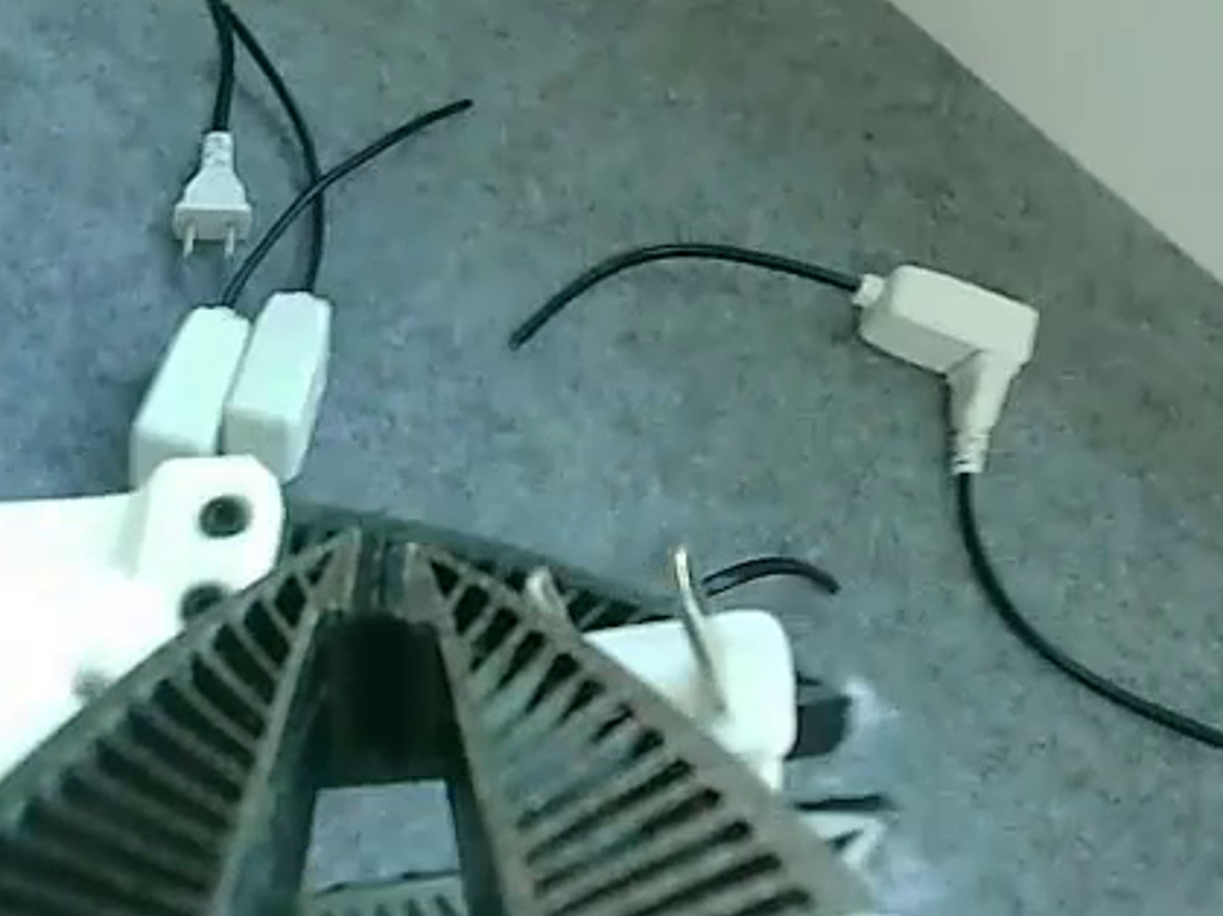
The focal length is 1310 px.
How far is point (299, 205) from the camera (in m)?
0.42
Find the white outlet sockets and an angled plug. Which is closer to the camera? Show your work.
White outlet sockets: at (243, 392), depth ≈ 35.5 cm
Angled plug: at (944, 319), depth ≈ 42.5 cm
Depths: 35.5 < 42.5
Answer: white outlet sockets
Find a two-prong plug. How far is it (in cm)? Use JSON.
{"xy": [214, 214], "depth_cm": 40.8}
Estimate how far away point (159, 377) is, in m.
0.35
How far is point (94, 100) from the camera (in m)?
0.44
